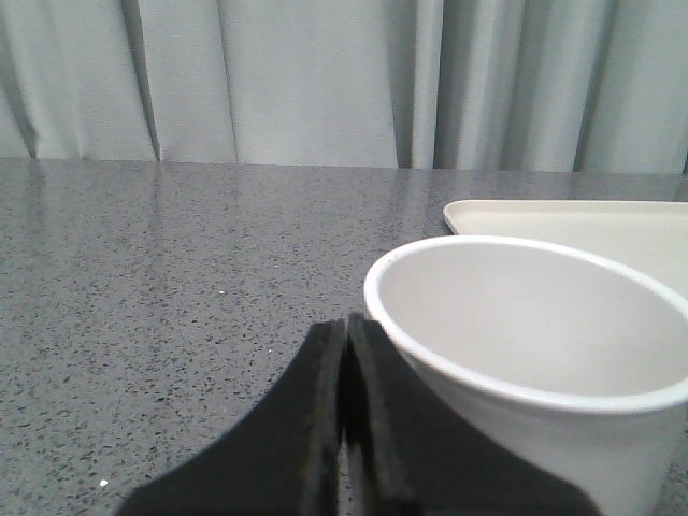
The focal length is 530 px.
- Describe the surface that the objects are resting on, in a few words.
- a dark grey speckled tabletop
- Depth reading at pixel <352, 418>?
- 9.8cm
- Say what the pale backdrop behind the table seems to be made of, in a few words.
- white draped fabric
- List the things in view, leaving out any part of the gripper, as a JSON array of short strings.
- ["white bowl or cup", "shallow cream tray", "speckled grey tabletop", "white curtain"]
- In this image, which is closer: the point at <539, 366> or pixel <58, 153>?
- the point at <539, 366>
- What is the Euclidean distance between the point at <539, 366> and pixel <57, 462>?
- 18.1cm
